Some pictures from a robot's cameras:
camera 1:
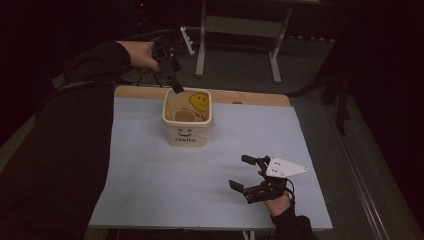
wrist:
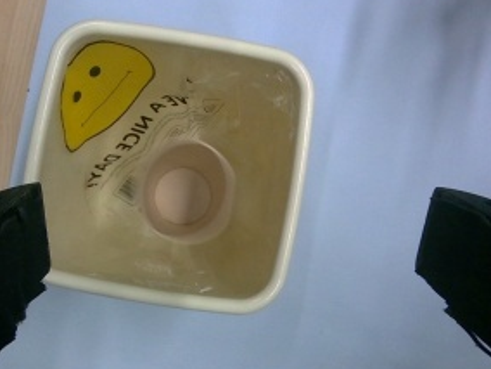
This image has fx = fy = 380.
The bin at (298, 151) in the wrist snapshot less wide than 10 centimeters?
No.
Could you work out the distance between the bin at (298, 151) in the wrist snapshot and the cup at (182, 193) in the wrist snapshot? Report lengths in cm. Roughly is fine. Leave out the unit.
16
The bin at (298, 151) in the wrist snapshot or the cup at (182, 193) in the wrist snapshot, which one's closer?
bin
